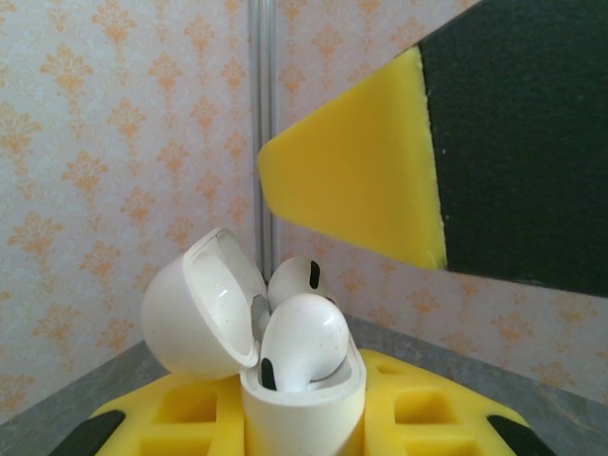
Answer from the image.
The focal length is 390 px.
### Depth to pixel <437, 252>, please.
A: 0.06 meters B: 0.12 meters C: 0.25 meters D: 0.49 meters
A: 0.06 meters

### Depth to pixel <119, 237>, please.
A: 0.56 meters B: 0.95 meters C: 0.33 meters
A: 0.56 meters

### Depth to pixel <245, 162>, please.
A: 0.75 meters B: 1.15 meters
A: 0.75 meters

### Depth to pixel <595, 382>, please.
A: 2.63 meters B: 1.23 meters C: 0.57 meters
C: 0.57 meters

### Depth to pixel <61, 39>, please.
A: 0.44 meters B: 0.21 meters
A: 0.44 meters

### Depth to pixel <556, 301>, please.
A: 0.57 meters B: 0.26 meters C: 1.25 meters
A: 0.57 meters

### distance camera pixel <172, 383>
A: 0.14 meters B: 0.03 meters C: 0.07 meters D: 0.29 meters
C: 0.07 meters

